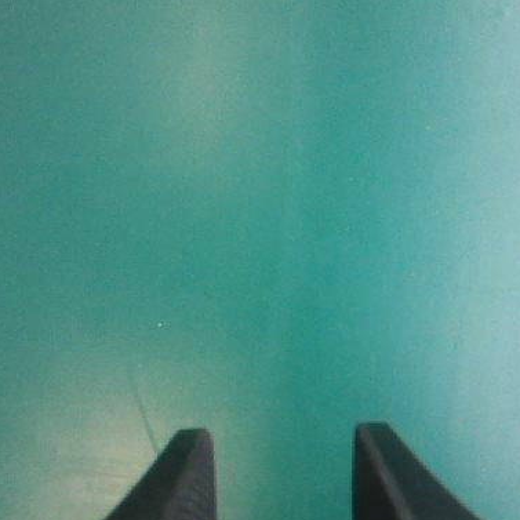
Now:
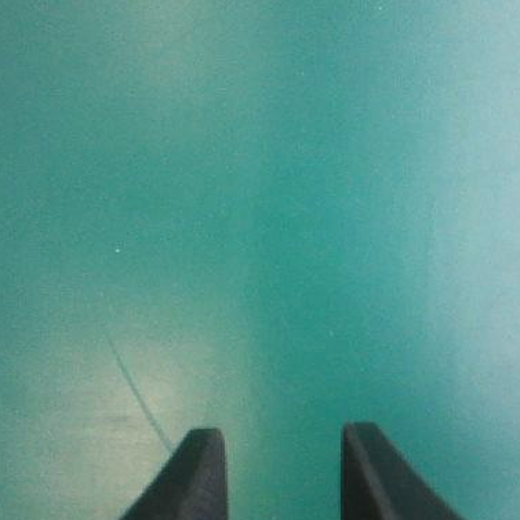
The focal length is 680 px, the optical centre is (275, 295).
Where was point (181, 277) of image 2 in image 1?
[216, 357]
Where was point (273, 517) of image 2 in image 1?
out of view
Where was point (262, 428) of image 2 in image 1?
[281, 514]
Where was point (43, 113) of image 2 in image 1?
[103, 191]
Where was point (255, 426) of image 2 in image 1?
[274, 511]
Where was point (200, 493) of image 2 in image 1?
on the gripper
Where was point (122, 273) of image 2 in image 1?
[159, 347]
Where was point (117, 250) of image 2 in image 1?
[158, 324]
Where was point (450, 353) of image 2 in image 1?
[472, 458]
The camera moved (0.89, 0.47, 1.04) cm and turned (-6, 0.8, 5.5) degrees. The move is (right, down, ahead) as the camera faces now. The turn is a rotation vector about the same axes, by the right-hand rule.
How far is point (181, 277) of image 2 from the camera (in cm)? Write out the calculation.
Match in image 1: (216, 357)
Lens distortion: small
With the camera's turn undone = (216, 357) rotated by (6, -0.8, -5.5) degrees = (210, 292)
Parallax in x = 210 - 181 = 29 px
Pixels from centre = 210 - 275 = -65 px
Depth = (focal length × move right - pixels from centre × move ahead) / parallax = (680 × 0.89 - (-65) × 1.04) / 29 = (605.2 - (-67.6)) / 29 = 672.8 / 29 = 23.2 cm
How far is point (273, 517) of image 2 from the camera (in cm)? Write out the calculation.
Match in image 1: out of view, so can't triangulate
Depth by eye ≈ 22.1 cm
